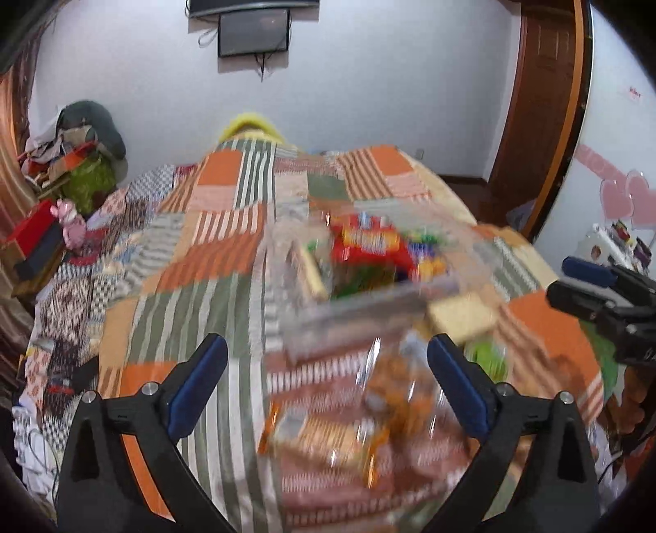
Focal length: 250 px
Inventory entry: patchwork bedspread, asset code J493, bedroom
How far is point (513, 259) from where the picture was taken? 347 mm
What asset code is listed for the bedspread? The bedspread's asset code is J493.
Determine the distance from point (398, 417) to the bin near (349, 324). 96 mm
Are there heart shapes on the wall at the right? Yes, pink hearts decorate the wall on the right side.
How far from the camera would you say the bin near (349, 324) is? 227 mm
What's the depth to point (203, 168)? 636 mm
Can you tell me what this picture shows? It shows a bedroom with packaged snacks and a clear plastic container on a bed with a colourful patchwork cover, seen past black gripper jaws with blue pads.
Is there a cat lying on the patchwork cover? No, there isn't.
